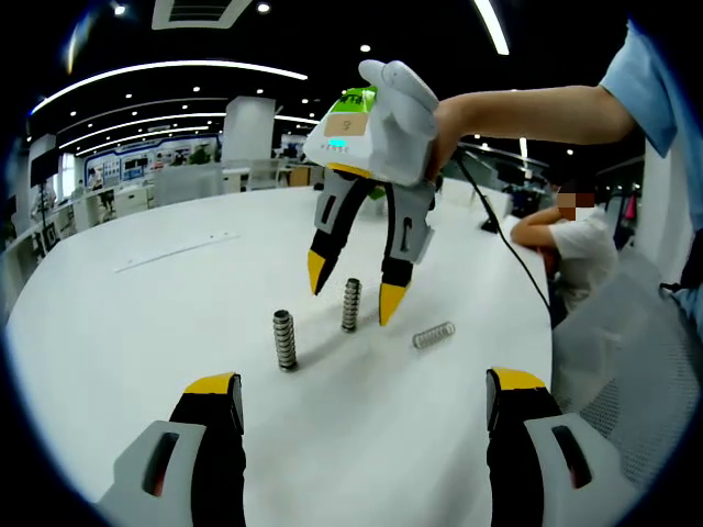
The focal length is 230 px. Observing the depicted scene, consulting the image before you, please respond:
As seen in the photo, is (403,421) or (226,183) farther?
(226,183)

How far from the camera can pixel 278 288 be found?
29.7cm

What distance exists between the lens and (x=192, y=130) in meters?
4.176

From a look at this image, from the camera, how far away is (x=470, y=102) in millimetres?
168

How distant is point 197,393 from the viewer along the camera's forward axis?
2.70 inches

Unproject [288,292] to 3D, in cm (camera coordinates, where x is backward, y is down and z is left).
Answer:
(-29.0, 3.4, 9.4)

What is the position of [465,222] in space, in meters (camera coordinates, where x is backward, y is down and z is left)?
(-0.862, -0.179, -0.420)

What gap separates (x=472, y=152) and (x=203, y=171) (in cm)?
590.6

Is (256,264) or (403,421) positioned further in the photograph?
(256,264)

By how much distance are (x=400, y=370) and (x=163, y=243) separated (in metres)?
0.528

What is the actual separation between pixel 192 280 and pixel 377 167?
310 mm

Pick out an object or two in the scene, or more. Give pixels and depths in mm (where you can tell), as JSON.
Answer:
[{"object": "person", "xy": [571, 235]}, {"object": "loose spring", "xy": [434, 335], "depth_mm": 231}]

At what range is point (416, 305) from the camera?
0.297 metres

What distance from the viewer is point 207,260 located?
336 millimetres

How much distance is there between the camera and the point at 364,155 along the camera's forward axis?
0.114 m

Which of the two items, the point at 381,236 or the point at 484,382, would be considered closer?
the point at 484,382

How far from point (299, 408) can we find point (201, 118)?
23.109ft

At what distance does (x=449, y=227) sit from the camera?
72.6 cm
